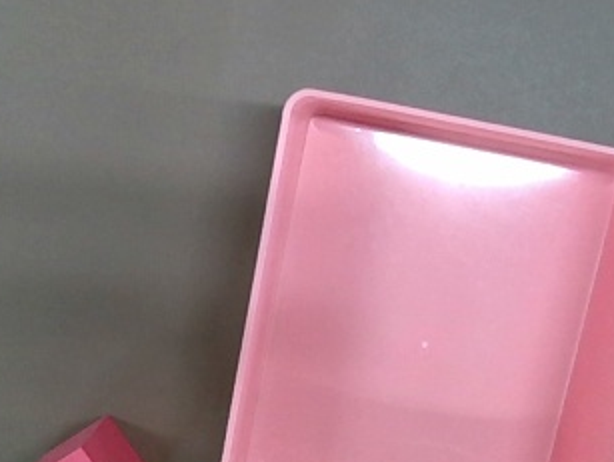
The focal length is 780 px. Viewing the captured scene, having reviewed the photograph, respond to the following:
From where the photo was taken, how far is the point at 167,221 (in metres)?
0.549

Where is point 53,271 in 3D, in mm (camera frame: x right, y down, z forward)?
(-182, 29, 558)

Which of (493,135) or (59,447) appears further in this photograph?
(59,447)

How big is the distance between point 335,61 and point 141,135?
0.143 meters

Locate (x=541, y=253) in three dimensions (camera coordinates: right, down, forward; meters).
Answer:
(0.163, 0.015, 0.536)

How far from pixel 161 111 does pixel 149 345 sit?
6.60 inches

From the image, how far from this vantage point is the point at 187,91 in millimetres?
535

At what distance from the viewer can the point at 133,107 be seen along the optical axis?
0.539m

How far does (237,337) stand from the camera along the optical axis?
21.98 inches

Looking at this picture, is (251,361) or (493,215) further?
(493,215)

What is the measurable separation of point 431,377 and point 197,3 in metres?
0.307

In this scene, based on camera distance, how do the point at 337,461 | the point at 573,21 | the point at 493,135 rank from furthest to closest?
1. the point at 337,461
2. the point at 573,21
3. the point at 493,135

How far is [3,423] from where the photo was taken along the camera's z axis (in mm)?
576

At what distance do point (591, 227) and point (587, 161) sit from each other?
0.049 metres

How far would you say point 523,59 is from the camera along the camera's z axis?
1.708ft

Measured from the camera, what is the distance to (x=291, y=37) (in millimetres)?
526

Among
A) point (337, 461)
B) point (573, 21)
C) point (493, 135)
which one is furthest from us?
point (337, 461)

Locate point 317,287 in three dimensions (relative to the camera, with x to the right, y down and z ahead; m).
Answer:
(0.007, 0.040, 0.548)

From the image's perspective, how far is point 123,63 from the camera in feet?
1.755

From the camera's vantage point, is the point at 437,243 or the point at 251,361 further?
the point at 437,243

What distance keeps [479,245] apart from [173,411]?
0.252m

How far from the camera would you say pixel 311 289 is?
1.801 feet

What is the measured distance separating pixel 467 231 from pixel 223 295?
7.00 inches
